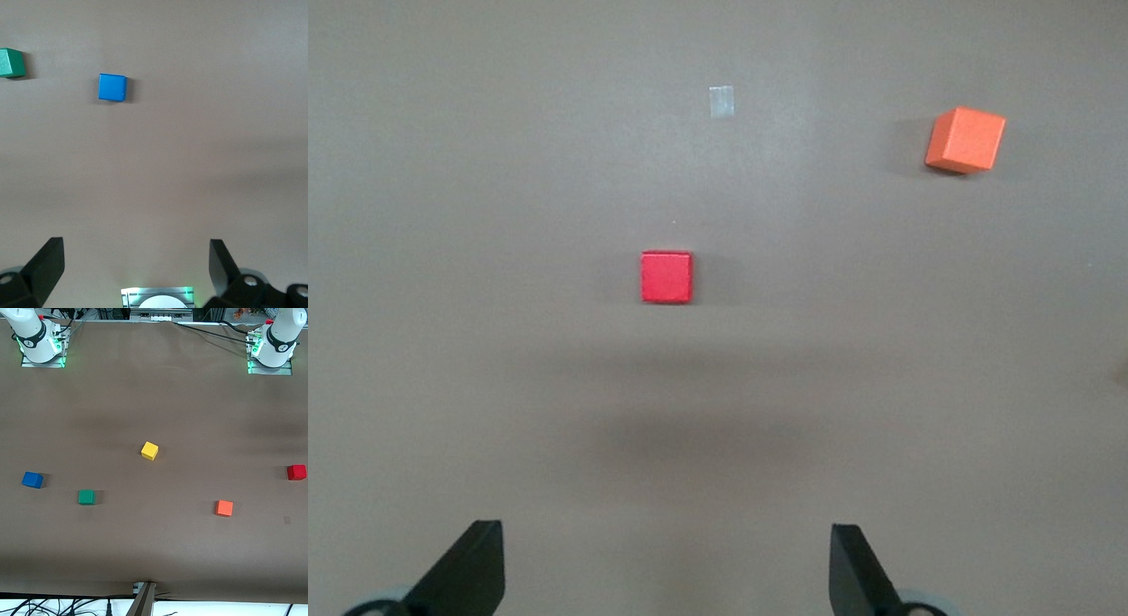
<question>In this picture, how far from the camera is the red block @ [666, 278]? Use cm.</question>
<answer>55.1 cm</answer>
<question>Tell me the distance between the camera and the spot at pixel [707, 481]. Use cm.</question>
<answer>63.5 cm</answer>
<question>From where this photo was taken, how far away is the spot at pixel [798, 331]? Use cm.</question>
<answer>61.0 cm</answer>
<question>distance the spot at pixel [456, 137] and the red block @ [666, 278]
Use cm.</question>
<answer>26.7 cm</answer>
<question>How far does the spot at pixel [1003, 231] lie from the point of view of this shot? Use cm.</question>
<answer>59.8 cm</answer>
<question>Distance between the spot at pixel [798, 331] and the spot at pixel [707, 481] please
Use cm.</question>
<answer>20.4 cm</answer>
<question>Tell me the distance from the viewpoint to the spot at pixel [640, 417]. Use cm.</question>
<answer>62.1 cm</answer>
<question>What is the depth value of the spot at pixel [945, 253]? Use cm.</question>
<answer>60.1 cm</answer>
